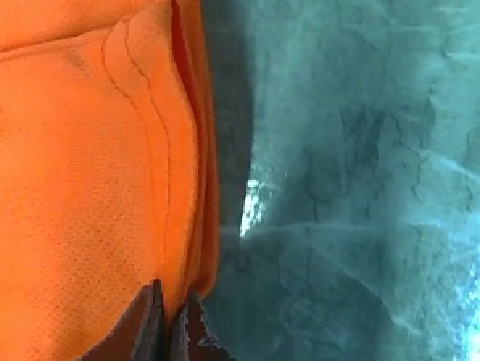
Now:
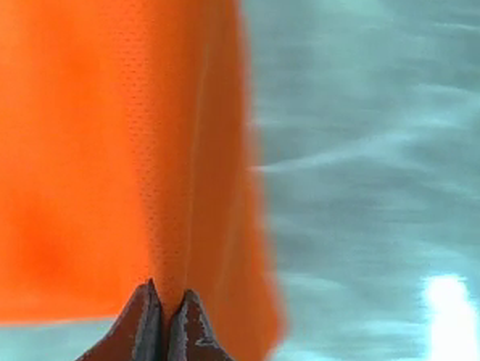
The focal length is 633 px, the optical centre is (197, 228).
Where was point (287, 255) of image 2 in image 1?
hidden
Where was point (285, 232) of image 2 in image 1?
hidden
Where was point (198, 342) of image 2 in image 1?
on the gripper
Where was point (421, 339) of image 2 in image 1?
out of view
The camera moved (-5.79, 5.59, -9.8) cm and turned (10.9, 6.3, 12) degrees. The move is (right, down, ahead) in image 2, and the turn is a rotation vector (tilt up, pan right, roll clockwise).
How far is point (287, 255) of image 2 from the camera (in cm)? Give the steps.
Match in image 1: hidden, so can't triangulate
Depth ≈ 24.8 cm
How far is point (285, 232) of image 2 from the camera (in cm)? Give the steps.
Match in image 1: hidden, so can't triangulate
Depth ≈ 24.8 cm
